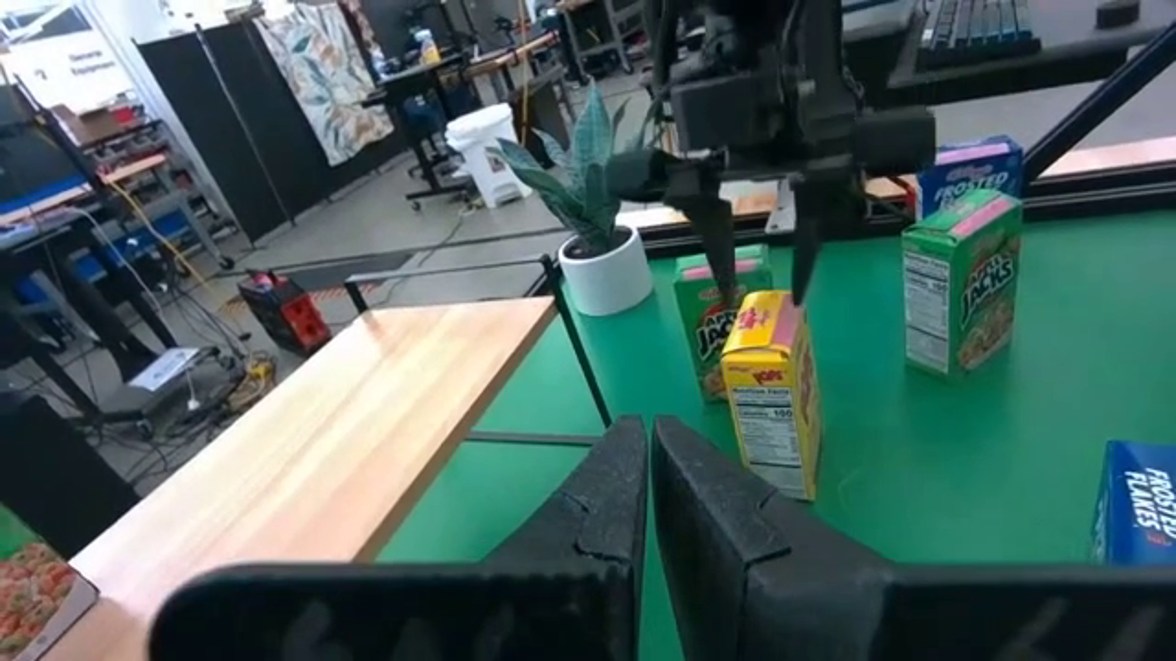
I'm about to grab the green cereal box at x=961, y=246. How wide is it? Give it in cm. Roughly is fine. Write numbers in words.
eight centimetres
The yellow box at x=768, y=368 and the blue cereal box at x=978, y=164: which of them is farther from the lens?
the blue cereal box
